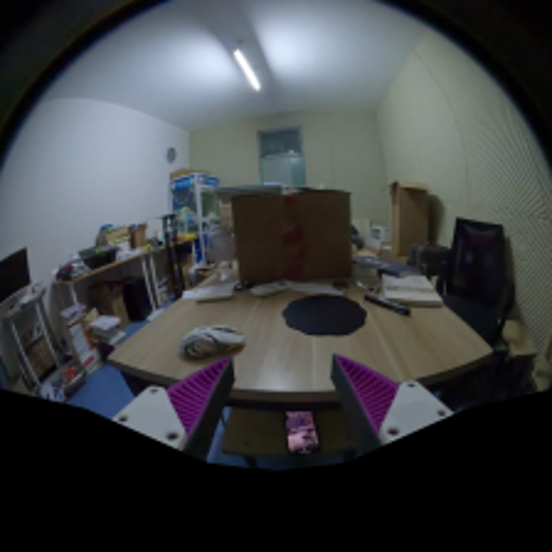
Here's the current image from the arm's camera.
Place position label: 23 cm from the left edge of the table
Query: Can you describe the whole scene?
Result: A wooden table with a cardboard box, a round dark mat, papers and a pale bundled object stands in the middle of a room. Cluttered shelves and desks line the left side, and a dark chair is on the right. A long ceiling light is on above, and two gripper fingers reach in from the bottom.
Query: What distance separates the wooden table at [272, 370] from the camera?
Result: around 12.6 in
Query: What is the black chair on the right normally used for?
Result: It is normally used for sitting on.
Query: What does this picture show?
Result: It shows a wide fisheye view of a cluttered room, with a gripper's two purple-lined fingers in front of a wooden table.
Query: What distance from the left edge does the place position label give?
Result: 23 cm
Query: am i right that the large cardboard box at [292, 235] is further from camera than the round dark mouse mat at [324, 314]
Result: yes
